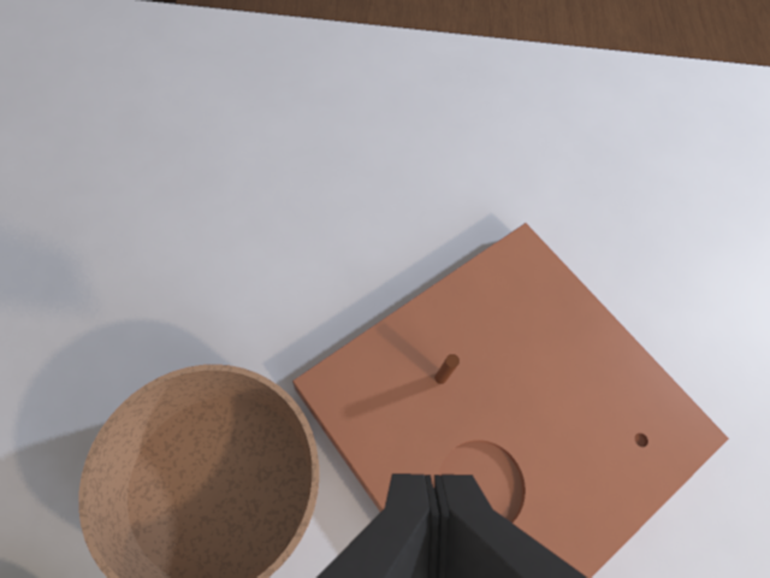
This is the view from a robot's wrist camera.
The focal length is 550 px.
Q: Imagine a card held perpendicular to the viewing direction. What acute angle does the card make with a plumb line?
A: 65 degrees
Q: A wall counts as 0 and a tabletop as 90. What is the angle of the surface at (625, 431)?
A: 90 degrees
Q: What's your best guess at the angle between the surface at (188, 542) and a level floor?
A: 0 degrees
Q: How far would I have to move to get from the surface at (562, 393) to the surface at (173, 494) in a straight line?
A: 0.20 m
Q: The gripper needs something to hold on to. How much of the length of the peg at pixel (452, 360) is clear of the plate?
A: 0.03 m
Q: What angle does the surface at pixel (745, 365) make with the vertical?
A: 90 degrees
